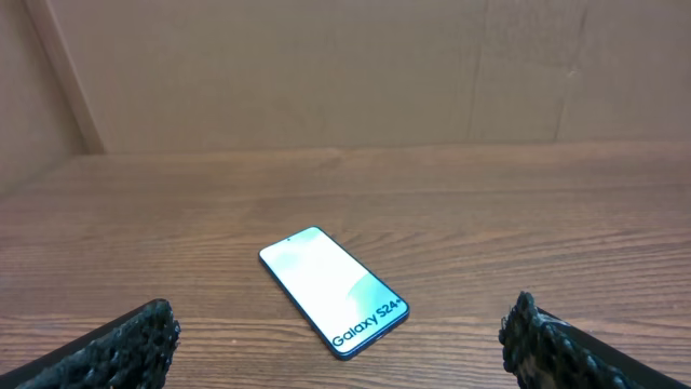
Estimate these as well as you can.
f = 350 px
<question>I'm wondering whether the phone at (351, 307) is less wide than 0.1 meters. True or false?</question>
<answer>True.</answer>
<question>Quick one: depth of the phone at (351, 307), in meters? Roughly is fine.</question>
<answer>About 0.30 meters.</answer>
